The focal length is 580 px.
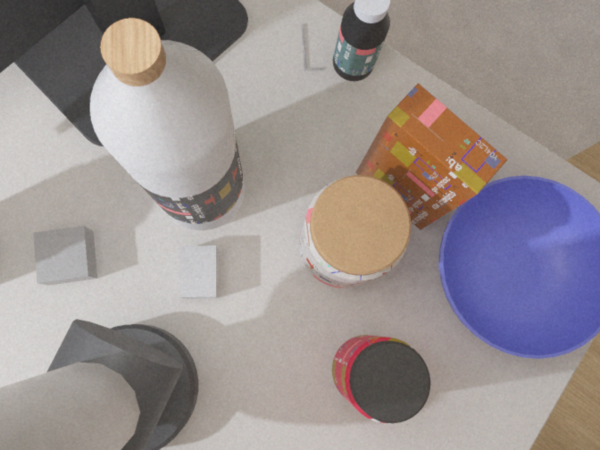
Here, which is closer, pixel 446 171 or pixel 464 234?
pixel 446 171

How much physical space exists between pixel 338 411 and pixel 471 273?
192 mm

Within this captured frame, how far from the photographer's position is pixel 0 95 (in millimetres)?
603

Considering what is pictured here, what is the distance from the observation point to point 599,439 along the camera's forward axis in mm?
1504

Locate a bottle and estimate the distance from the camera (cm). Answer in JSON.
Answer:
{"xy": [169, 124], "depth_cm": 33.3}

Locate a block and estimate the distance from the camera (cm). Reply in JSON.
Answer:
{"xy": [64, 255], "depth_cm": 54.8}

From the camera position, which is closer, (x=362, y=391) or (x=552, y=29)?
(x=362, y=391)

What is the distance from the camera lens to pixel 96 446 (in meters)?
0.288

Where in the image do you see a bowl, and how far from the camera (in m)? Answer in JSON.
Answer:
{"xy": [530, 267], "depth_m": 0.596}

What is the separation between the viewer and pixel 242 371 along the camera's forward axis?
568mm

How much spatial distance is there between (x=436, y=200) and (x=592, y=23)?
1.536ft

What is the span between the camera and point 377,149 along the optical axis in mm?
511

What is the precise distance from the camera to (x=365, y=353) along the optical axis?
17.85 inches

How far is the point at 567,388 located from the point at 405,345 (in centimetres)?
127.4

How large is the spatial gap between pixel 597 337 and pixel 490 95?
2.753 ft

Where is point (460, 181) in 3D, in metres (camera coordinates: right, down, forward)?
(0.121, -0.033, 0.440)

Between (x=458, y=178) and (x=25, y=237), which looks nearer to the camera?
(x=458, y=178)

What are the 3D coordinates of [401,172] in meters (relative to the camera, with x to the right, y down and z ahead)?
(0.090, -0.046, 0.513)

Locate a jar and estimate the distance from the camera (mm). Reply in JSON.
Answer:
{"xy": [381, 378], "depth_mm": 451}

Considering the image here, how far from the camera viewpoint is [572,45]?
84.4 cm

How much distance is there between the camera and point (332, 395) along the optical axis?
56.8 centimetres
